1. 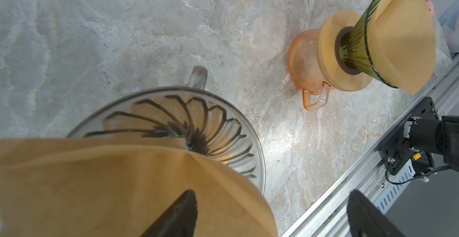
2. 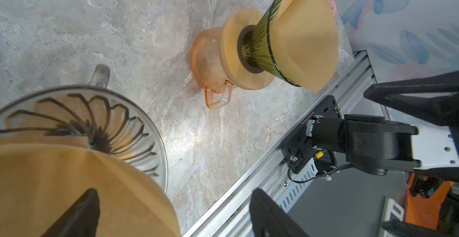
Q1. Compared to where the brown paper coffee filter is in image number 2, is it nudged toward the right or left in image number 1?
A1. Right

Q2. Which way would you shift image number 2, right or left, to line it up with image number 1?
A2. Right

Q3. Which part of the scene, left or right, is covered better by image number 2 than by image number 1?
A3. Right

